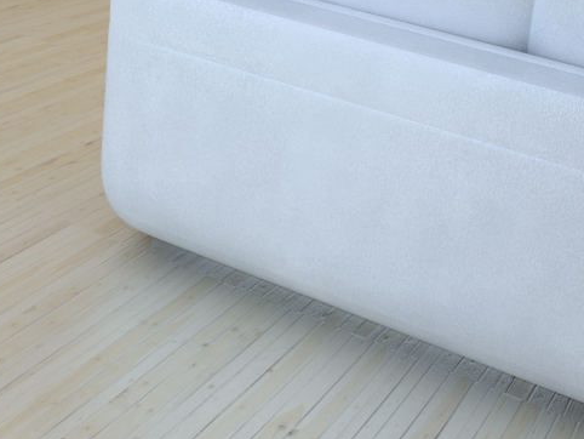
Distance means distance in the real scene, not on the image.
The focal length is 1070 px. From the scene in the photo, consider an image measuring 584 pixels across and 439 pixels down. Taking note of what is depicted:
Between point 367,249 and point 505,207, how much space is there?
0.87 ft

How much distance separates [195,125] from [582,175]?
2.28 ft

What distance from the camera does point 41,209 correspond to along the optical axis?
7.52 feet

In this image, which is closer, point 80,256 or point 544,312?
point 544,312

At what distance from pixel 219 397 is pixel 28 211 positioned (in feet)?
2.41

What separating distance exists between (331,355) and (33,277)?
0.59 metres

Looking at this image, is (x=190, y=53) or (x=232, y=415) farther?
(x=190, y=53)

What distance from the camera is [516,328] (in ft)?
5.86

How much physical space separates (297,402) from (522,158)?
542 millimetres

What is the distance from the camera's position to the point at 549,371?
5.90ft

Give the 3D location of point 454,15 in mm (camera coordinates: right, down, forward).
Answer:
(270, -338, 1781)

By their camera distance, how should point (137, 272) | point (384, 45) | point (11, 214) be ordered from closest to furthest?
point (384, 45) < point (137, 272) < point (11, 214)

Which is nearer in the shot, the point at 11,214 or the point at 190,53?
the point at 190,53

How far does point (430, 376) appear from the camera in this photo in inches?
75.5

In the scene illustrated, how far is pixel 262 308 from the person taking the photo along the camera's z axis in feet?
6.72

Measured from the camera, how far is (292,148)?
187cm

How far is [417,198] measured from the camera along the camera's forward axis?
179 cm

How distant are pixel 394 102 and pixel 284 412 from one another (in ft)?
1.76

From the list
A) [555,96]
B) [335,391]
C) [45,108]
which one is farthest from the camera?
[45,108]

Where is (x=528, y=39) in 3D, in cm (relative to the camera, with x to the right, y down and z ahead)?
(39, -30, 177)

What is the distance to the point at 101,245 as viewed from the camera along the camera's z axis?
7.16 feet

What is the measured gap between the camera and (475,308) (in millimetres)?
1808

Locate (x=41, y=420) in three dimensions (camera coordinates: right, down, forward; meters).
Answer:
(-0.39, 0.31, 1.66)
